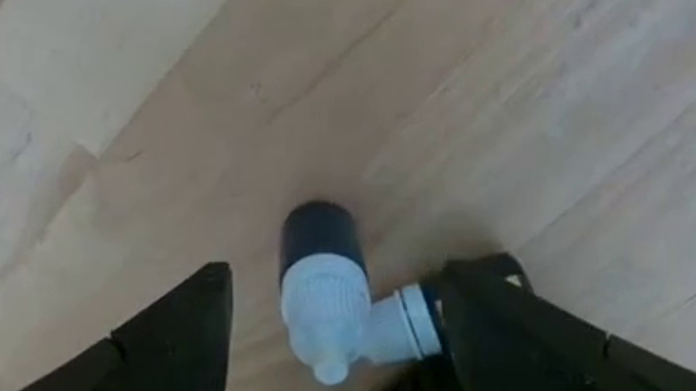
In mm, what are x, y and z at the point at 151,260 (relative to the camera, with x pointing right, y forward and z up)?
(-47, 138, -16)

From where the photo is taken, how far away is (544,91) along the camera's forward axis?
0.13m

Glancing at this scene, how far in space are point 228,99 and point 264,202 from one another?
2.6 centimetres

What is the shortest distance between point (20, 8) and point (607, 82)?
12.1 centimetres

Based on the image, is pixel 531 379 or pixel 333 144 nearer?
pixel 531 379

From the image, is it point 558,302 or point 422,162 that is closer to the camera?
point 422,162

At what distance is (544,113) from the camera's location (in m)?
0.13

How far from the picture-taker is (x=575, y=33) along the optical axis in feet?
0.40

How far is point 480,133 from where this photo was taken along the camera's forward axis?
131mm

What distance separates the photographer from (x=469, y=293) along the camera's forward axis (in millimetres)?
95

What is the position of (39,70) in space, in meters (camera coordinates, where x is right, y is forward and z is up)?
(-0.064, 0.115, 0.026)

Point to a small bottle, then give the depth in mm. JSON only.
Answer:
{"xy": [322, 282], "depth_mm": 110}

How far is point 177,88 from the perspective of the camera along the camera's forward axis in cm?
12.0

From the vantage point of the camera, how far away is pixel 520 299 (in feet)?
0.30

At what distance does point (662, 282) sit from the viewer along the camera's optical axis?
6.08 inches

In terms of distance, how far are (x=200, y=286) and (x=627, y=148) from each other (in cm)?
9.8

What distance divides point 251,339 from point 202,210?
39 mm

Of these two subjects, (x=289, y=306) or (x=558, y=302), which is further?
(x=558, y=302)
